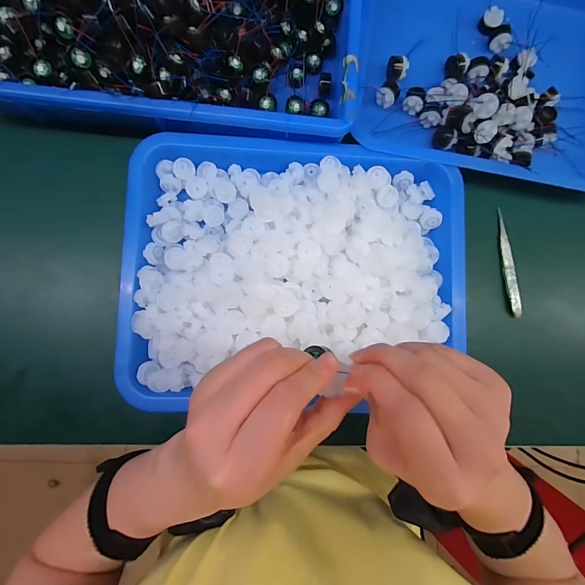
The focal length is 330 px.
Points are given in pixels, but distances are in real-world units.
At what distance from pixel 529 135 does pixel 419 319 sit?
240 mm

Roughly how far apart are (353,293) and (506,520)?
0.196 meters

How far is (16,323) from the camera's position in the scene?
12.97 inches

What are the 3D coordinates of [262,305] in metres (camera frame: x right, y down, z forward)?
(-0.025, 0.011, 0.278)

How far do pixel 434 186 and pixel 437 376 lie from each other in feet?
0.816

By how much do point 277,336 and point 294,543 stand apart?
5.89 inches

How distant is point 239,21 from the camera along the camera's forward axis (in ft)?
0.991

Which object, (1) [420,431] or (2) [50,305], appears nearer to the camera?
(1) [420,431]

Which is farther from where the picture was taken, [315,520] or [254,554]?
[315,520]

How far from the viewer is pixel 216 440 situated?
0.145 m

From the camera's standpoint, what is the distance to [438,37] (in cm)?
36.4

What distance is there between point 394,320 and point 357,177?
14.0cm

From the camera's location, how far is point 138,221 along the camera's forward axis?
0.997 feet

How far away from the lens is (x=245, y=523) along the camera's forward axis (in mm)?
241

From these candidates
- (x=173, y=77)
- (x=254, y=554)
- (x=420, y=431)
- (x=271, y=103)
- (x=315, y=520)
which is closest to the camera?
(x=420, y=431)

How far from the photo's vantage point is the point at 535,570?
0.854ft

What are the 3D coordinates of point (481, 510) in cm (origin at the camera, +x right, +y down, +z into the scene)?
(13.7, 15.8, 23.6)

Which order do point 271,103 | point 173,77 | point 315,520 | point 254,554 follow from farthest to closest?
point 271,103 → point 173,77 → point 315,520 → point 254,554

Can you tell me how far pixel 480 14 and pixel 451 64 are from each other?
0.072 meters

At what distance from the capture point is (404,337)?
296mm

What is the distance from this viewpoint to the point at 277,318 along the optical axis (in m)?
0.277

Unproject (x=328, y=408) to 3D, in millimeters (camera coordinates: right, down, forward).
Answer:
(21, 66, 184)

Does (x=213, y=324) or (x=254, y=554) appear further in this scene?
(x=213, y=324)
